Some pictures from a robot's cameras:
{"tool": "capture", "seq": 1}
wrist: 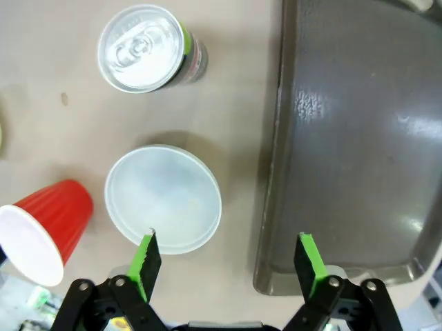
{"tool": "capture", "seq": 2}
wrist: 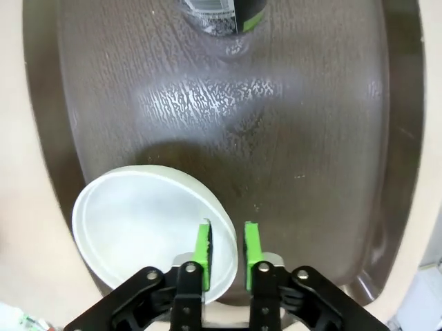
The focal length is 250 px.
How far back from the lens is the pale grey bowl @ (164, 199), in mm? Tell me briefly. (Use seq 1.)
Roughly 279 mm.
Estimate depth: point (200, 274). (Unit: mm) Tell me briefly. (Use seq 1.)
Looks like 319 mm.
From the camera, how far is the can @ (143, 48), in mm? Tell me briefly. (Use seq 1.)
Somewhere near 119 mm.
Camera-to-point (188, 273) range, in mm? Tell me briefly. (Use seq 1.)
About 319 mm from the camera.
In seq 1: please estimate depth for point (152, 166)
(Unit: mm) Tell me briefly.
Close to 266 mm.
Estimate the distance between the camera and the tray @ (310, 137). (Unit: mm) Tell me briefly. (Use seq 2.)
169 mm or so.
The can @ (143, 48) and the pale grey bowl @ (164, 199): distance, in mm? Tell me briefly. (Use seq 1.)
Best guess: 189 mm.
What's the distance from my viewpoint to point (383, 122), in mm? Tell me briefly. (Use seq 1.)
230 mm or so.
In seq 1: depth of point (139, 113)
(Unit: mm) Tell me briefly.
Roughly 245 mm from the viewpoint.
